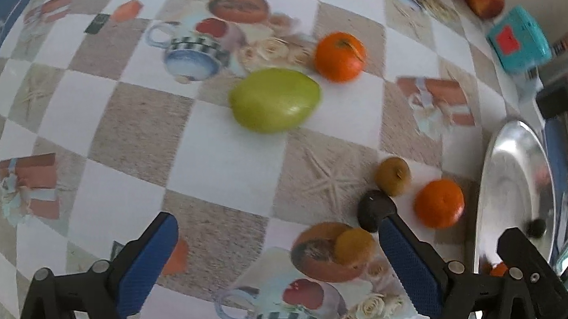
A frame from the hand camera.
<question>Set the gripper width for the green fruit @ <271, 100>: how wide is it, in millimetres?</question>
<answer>Best guess: 36mm.</answer>
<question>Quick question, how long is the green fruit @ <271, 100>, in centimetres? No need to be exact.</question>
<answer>My estimate is 5cm.</answer>
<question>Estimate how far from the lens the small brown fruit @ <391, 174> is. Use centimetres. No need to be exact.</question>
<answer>Roughly 14cm from the viewpoint.</answer>
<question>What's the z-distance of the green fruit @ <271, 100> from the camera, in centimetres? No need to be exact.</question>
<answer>13cm, roughly.</answer>
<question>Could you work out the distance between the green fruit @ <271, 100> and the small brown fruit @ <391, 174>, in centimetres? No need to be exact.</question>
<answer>It's about 9cm.</answer>
